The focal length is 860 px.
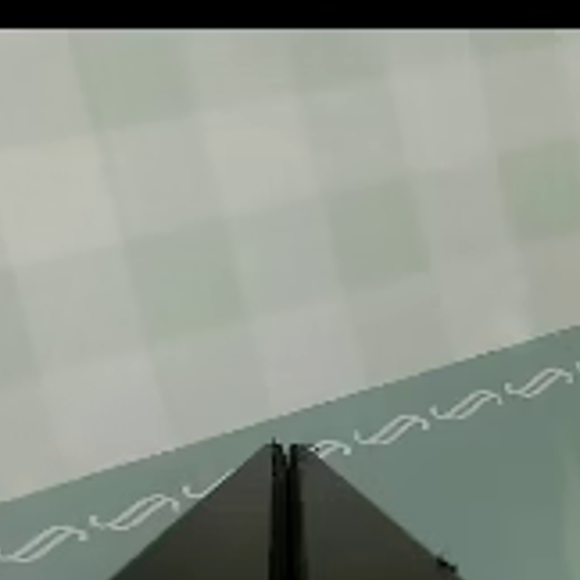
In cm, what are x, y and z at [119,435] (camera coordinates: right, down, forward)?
(-6.2, 5.3, 31.4)

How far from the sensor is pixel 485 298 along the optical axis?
0.36 meters

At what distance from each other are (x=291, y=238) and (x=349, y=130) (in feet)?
0.16

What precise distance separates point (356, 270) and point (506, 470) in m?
0.11

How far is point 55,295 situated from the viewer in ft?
1.01

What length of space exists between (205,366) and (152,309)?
3.0 cm

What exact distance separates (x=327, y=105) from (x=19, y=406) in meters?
0.16

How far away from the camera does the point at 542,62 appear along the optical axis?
0.37m

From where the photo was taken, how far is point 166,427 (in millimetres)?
319

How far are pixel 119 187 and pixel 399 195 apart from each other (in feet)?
0.36

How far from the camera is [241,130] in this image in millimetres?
329

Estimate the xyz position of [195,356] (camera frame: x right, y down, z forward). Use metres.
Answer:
(-0.036, 0.025, 0.323)

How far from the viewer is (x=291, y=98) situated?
1.098 feet

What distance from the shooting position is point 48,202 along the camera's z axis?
30.8 centimetres

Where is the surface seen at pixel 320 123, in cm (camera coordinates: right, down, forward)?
(1.2, -6.4, 33.8)

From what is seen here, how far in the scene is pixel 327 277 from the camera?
1.112 ft

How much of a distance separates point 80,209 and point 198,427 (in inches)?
3.59

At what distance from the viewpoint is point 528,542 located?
363 millimetres
